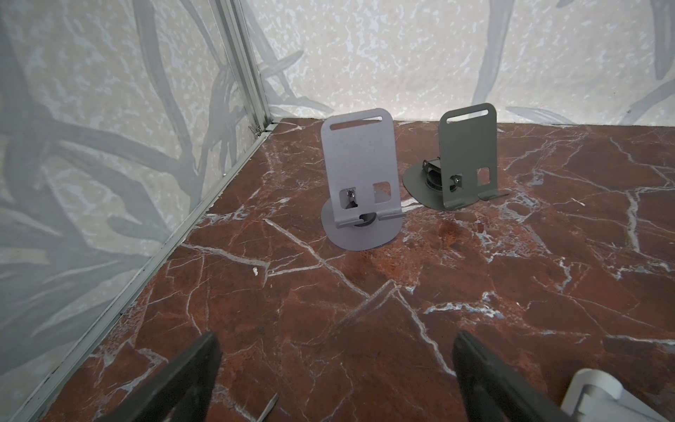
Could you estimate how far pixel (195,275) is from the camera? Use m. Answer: 0.222
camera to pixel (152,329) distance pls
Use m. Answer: 0.191
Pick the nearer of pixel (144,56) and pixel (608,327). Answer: pixel (608,327)
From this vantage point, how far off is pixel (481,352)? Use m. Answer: 0.078
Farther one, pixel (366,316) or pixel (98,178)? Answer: pixel (98,178)
